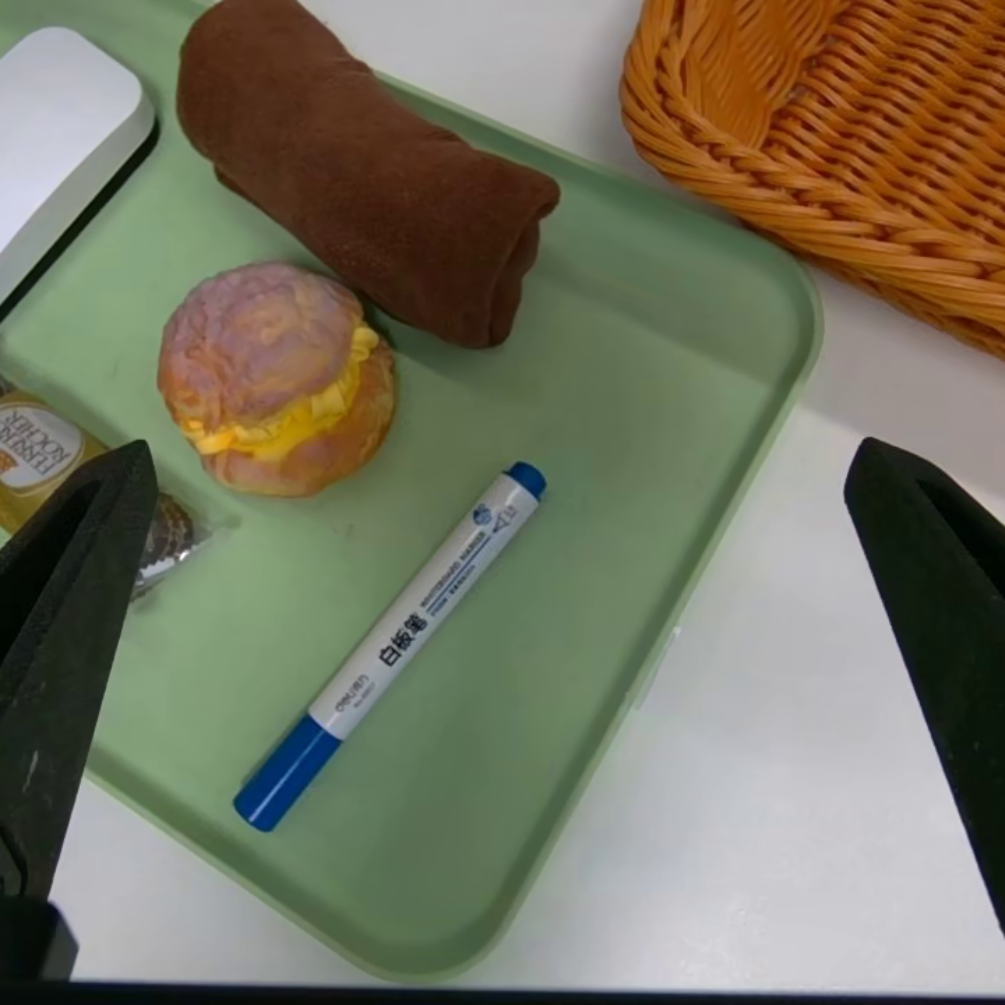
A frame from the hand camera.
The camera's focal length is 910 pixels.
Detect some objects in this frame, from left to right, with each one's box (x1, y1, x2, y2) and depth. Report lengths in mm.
1. brown towel: [177, 0, 560, 348], 268 mm
2. blue whiteboard marker: [234, 462, 546, 832], 290 mm

